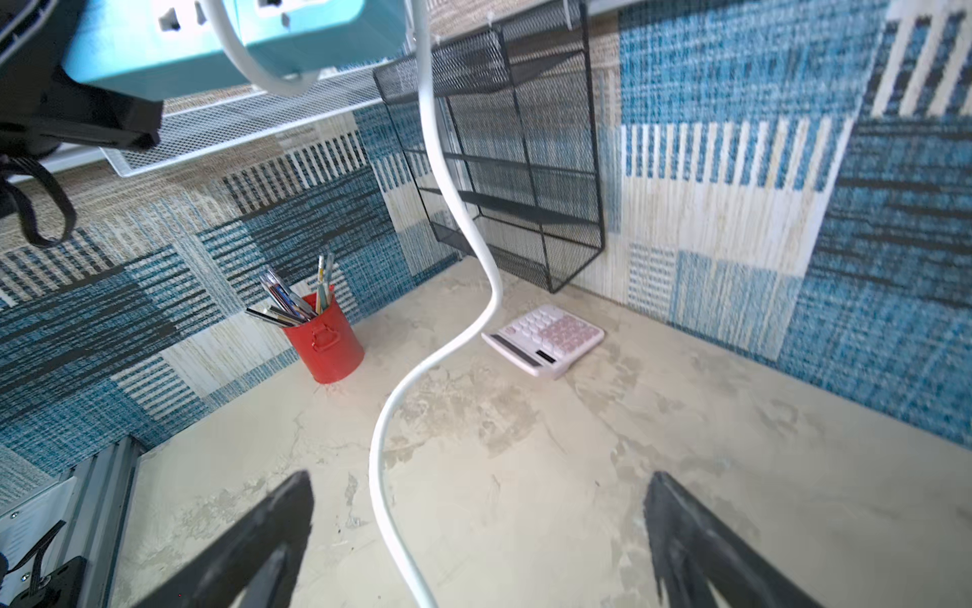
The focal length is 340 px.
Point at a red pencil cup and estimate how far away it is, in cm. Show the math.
Position in the image: (325, 343)
Edge pixels: (312, 319), (348, 374)
Apparent size = √((348 - 312)² + (374 - 319)²) = 66 px
Real size ≈ 10.9 cm
Distance from the camera = focal length · real size / apparent size = 340 · 10.9 / 66 = 56.2 cm
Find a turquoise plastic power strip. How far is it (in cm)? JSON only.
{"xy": [147, 49], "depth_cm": 14.5}
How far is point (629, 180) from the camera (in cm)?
46.7
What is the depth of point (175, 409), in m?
0.63
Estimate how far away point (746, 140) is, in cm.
34.5
